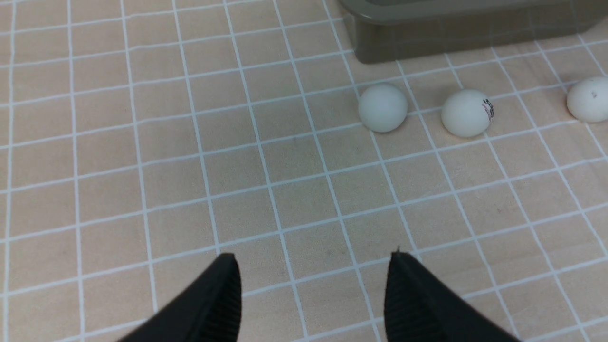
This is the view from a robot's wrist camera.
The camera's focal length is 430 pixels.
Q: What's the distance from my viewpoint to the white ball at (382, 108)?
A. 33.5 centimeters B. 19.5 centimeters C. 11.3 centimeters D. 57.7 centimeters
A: A. 33.5 centimeters
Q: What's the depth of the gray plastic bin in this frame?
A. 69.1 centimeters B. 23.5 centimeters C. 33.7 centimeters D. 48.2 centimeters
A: C. 33.7 centimeters
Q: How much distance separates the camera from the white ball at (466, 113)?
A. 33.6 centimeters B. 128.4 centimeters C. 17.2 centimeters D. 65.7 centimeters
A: A. 33.6 centimeters
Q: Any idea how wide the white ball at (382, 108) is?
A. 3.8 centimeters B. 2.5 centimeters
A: A. 3.8 centimeters
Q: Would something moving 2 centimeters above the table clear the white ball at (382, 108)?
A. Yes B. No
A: B. No
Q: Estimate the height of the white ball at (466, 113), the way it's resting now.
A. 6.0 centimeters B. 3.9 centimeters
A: B. 3.9 centimeters
